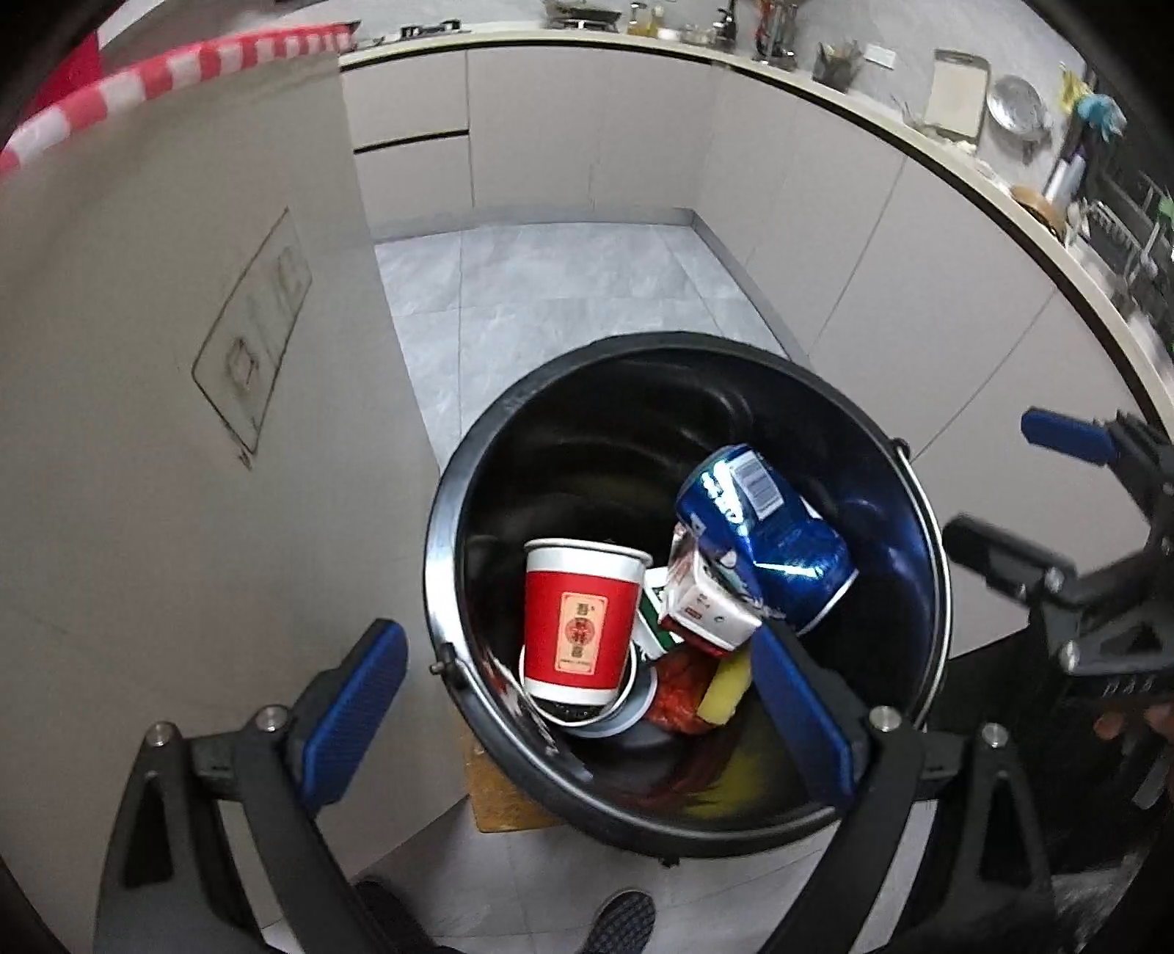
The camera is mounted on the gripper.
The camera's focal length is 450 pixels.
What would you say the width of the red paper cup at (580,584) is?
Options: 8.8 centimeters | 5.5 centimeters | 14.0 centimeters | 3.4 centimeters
5.5 centimeters
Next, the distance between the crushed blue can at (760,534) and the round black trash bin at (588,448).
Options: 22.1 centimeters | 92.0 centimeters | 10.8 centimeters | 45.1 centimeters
10.8 centimeters
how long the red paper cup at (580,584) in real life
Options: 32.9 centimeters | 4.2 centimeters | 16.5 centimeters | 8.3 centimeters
8.3 centimeters
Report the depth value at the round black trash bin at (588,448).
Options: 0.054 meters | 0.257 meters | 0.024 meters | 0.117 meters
0.257 meters
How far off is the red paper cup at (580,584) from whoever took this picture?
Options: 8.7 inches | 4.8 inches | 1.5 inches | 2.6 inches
8.7 inches
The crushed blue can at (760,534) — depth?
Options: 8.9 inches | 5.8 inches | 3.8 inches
8.9 inches
